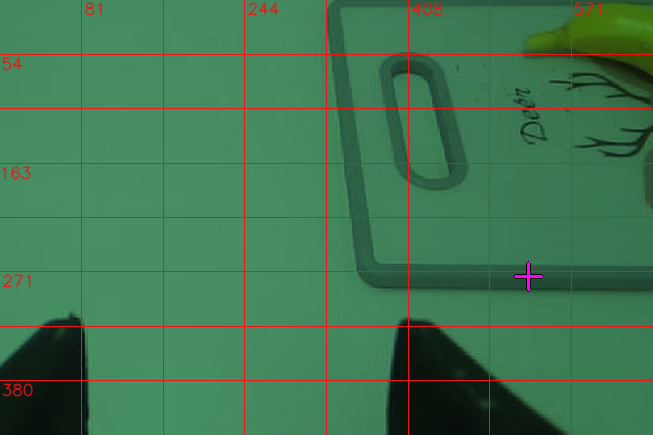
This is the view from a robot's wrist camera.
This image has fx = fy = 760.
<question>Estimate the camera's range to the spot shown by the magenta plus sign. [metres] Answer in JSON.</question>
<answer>{"result_m": 0.383}</answer>
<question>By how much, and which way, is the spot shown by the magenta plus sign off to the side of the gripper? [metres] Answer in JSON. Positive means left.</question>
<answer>{"left_m": -0.150}</answer>
